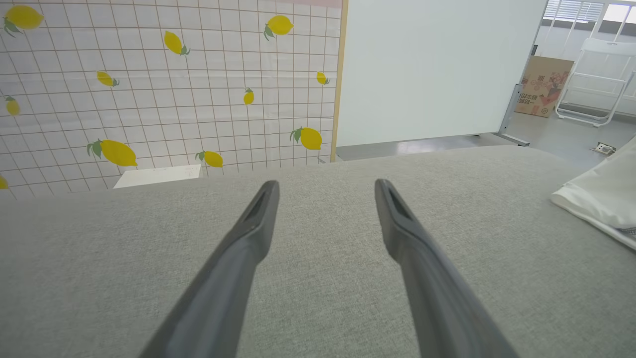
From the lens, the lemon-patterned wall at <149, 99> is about 65.1 cm away.
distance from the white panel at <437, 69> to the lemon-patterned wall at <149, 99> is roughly 111.9 cm
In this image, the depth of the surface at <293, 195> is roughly 27.3 cm.
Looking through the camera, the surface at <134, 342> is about 13.5 cm away.
